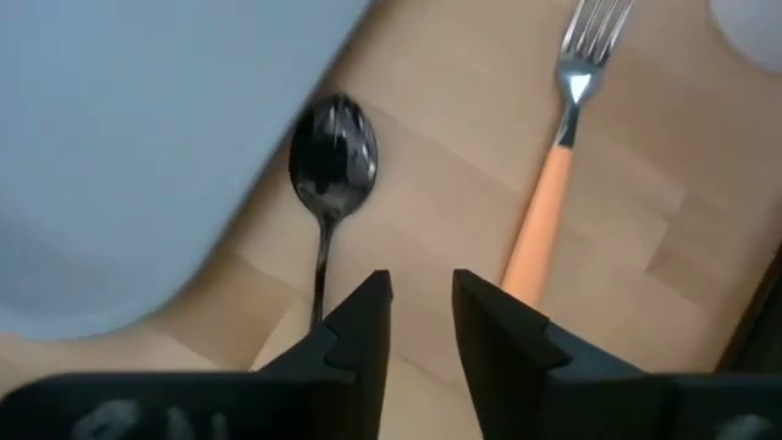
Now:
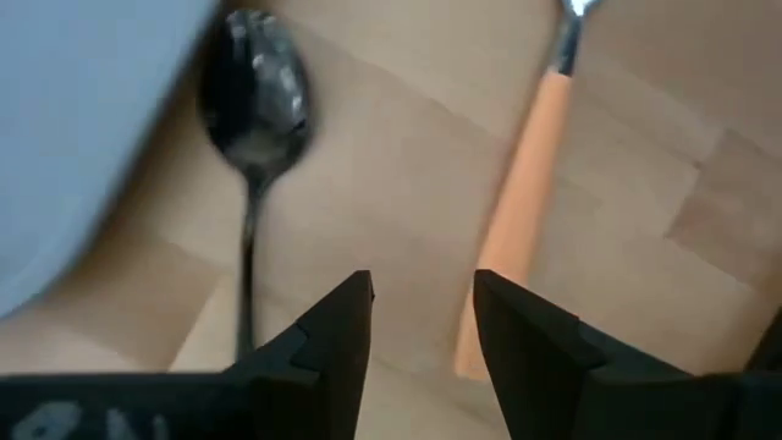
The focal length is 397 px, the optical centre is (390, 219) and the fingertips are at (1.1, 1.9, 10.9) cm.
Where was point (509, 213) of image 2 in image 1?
[526, 249]
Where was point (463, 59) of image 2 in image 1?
[491, 133]
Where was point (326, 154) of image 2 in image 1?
[384, 201]
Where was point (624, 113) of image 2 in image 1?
[613, 177]
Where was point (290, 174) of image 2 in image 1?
[355, 215]
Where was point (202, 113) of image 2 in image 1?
[290, 170]
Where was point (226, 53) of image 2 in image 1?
[317, 127]
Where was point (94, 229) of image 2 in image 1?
[206, 259]
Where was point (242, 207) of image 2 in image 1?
[317, 242]
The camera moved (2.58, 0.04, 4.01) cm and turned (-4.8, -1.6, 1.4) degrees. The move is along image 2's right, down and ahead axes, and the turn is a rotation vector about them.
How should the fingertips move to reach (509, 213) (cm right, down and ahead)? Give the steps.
In image 1: (526, 249)
Lens distortion: small
With the camera's turn undone = (526, 249) rotated by (4.8, 1.6, -1.4) degrees = (538, 212)
Shift in x = 538 - 509 = 29 px
Pixels from centre = 538 - 390 = 148 px
Depth = (focal length · move right - pixels from centre · move ahead) / shift = (397 · 2.58 - 148 · 4.01) / 29 = (1024.26 - 593.48) / 29 = 430.78 / 29 = 14.9 cm
Right of the camera = (x - centre x) · depth / focal length = (509 - 390) · 14.9 / 397 = 4.5 cm
Down from the camera = (y - centre y) · depth / focal length = (213 - 219) · 14.9 / 397 = -0.2 cm
Offset = (right, down, depth) - fingertips = (4.5, -0.2, 14.9) - (1.1, 1.9, 10.9) = (3.4, -2.1, 4.0) cm
If I closed now, would that point be between the fingertips? no
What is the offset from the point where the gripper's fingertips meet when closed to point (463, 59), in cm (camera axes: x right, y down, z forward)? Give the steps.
In image 1: (491, 133)
Lens distortion: small
With the camera's turn undone = (491, 133) rotated by (4.8, 1.6, -1.4) degrees = (503, 94)
Shift in x = 503 - 463 = 40 px
Pixels from centre = 503 - 390 = 113 px
Depth = (focal length · move right - pixels from centre · move ahead) / shift = (397 · 2.58 - 113 · 4.01) / 40 = (1024.26 - 453.13) / 40 = 571.13 / 40 = 14.3 cm
Right of the camera = (x - centre x) · depth / focal length = (463 - 390) · 14.3 / 397 = 2.6 cm
Down from the camera = (y - centre y) · depth / focal length = (59 - 219) · 14.3 / 397 = -5.8 cm
Offset = (right, down, depth) - fingertips = (2.6, -5.8, 14.3) - (1.1, 1.9, 10.9) = (1.5, -7.7, 3.4) cm
If I closed now, would that point be between the fingertips? no
